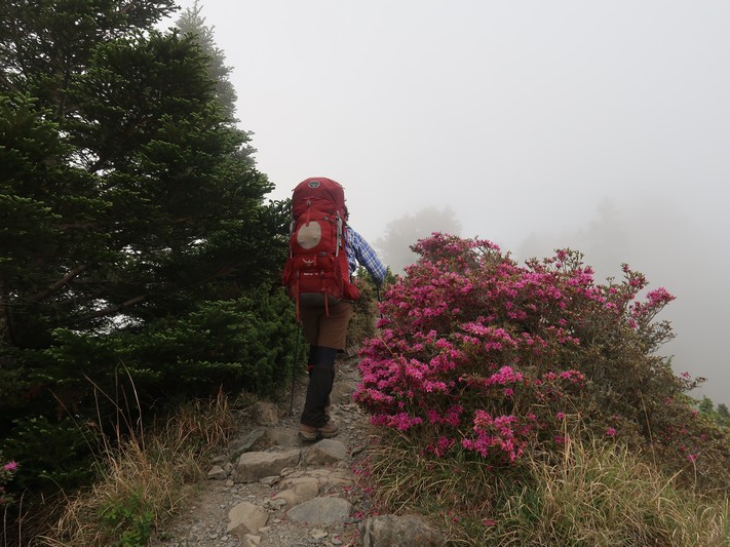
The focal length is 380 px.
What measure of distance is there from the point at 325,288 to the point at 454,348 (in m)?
1.34

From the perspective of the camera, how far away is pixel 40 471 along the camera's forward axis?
325cm

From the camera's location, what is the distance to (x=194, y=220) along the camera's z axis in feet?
15.3

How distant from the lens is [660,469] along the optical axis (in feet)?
10.2

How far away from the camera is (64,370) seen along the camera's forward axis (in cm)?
337

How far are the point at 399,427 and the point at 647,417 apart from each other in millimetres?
2335

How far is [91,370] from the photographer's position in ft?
11.5

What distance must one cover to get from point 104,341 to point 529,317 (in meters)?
4.07

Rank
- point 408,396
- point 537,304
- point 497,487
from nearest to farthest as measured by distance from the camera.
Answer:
point 497,487 < point 408,396 < point 537,304

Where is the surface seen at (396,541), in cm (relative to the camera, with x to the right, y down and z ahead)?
(21, 172, 243)

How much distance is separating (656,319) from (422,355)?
2.66m

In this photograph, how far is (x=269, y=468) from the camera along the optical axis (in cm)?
368

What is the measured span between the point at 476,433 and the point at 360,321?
5329 millimetres

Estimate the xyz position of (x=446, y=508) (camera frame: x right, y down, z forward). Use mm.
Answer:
(586, 1691, 2718)

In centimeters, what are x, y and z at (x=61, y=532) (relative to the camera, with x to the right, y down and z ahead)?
(-232, 198, 294)

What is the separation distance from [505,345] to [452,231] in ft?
159

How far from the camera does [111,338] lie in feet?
11.4

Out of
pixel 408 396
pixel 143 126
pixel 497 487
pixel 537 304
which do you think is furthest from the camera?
pixel 143 126

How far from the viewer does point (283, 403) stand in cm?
523

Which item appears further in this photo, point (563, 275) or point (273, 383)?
point (273, 383)

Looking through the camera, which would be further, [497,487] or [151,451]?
[151,451]

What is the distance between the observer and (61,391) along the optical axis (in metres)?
3.63

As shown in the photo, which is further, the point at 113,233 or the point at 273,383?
the point at 273,383
